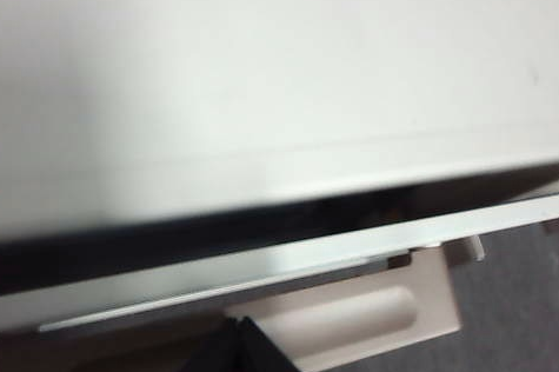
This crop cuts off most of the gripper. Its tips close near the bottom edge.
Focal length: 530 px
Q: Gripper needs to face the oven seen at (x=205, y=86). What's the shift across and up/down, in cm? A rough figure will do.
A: 1 to the left, 6 up
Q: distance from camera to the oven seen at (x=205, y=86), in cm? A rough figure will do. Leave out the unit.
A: 13
